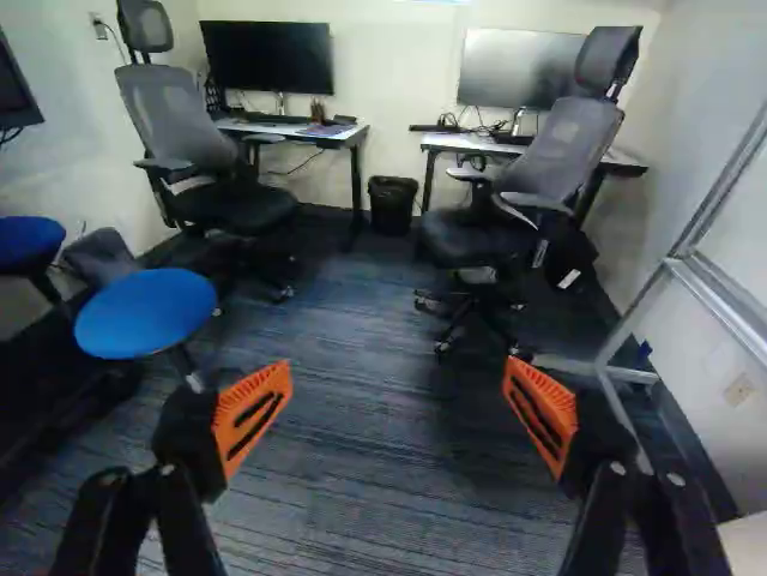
**Determine the physical width of the black bin. A rough figure will do.**
0.3 metres.

**Work out how far the blue stool near <145, 315> is from the camera's viewpoint. A rough figure will do.**
0.7 metres.

**How far off is the black bin near <392, 195> from the blue stool near <145, 315>? A rough figure will do.**
1.7 metres.

**Can you tell how far the black bin is from the camera? A rough figure will do.**
2.1 metres.

**What would a ruler say the black bin is, lengthwise? A rough figure will do.**
0.4 metres.

